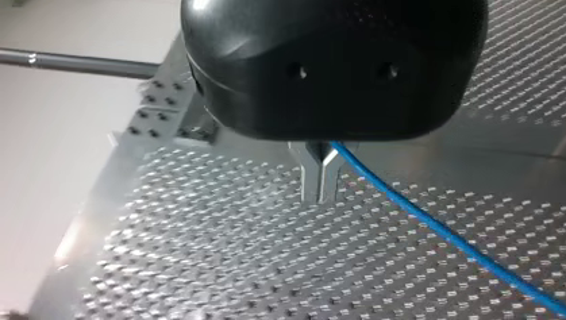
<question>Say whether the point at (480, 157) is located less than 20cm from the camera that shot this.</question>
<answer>No.</answer>
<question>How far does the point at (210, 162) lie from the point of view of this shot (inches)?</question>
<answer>20.6in.</answer>
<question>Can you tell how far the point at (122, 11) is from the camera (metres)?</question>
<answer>0.775m.</answer>
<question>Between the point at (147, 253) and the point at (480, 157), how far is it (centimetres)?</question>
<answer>40.2cm.</answer>
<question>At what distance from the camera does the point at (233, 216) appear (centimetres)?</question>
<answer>47.3cm.</answer>
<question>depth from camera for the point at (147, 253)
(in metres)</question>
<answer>0.456m.</answer>
